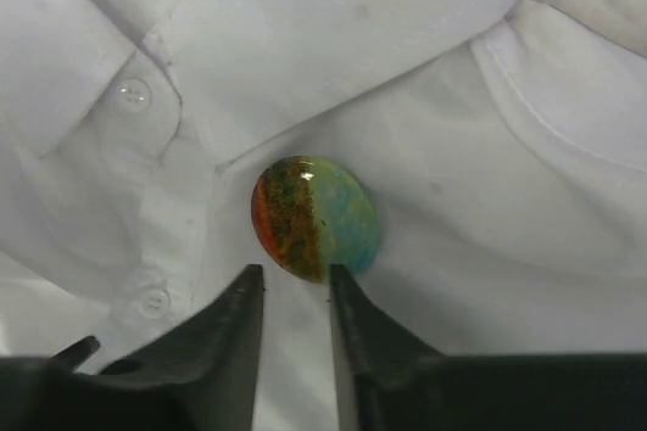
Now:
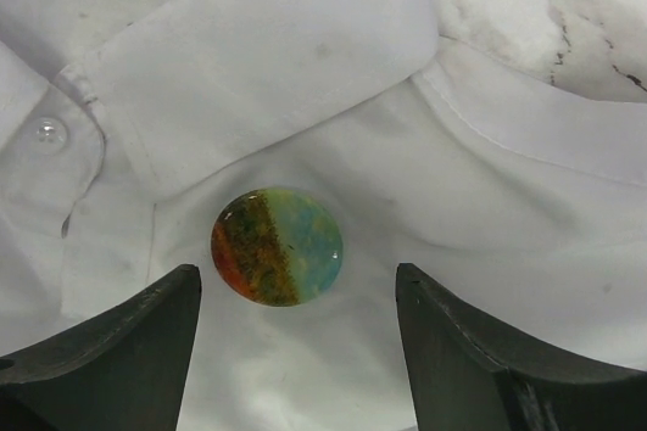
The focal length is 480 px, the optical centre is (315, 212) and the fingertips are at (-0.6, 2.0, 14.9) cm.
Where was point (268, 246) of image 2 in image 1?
[302, 215]
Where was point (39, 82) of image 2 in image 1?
[126, 45]
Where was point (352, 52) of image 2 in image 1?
[396, 12]
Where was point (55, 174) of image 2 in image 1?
[138, 132]
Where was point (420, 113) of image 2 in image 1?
[478, 89]
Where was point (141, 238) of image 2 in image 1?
[202, 197]
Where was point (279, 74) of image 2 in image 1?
[325, 38]
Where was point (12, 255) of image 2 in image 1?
[108, 202]
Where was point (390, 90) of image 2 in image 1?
[444, 59]
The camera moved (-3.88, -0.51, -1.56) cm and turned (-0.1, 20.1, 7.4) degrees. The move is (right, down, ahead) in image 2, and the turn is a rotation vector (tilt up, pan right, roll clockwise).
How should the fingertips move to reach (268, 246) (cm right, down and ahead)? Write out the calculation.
Match in image 1: (302, 215)
Lens distortion: small
Corrected for the turn = (302, 215) rotated by (0.1, -20.1, -7.4) degrees = (125, 228)
Shift in x = 125 - 268 = -143 px
Pixels from centre = 125 - 315 = -190 px
Depth = (focal length × move right - pixels from centre × move ahead) / shift = (480 × (-3.88) - (-190) × (-1.56)) / (-143) = (-1862.4 - 296.4) / (-143) = -2158.8 / (-143) = 15.1 cm
Right of the camera = (x - centre x) × depth / focal length = (268 - 315) × 15.1 / 480 = -1.5 cm
Down from the camera = (y - centre y) × depth / focal length = (246 - 212) × 15.1 / 480 = 1.1 cm
Offset = (right, down, depth) - fingertips = (-1.5, 1.1, 15.1) - (-0.6, 2.0, 14.9) = (-0.9, -0.9, 0.2) cm
Would the fingertips close on that exact spot? maybe
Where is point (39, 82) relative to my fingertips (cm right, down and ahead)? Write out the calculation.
Match in image 1: (126, 45)
Lens distortion: small
Corrected for the turn = (126, 45) rotated by (0.1, -20.1, -7.4) degrees = (-139, 46)
Shift in x = -139 - 39 = -178 px
Pixels from centre = -139 - 315 = -454 px
Depth = (focal length × move right - pixels from centre × move ahead) / shift = (480 × (-3.88) - (-454) × (-1.56)) / (-178) = (-1862.4 - 708.24) / (-178) = -2570.64 / (-178) = 14.4 cm
Right of the camera = (x - centre x) × depth / focal length = (39 - 315) × 14.4 / 480 = -8.3 cm
Down from the camera = (y - centre y) × depth / focal length = (82 - 212) × 14.4 / 480 = -3.9 cm
Offset = (right, down, depth) - fingertips = (-8.3, -3.9, 14.4) - (-0.6, 2.0, 14.9) = (-7.7, -5.9, -0.5) cm
Would the fingertips close on that exact spot? no
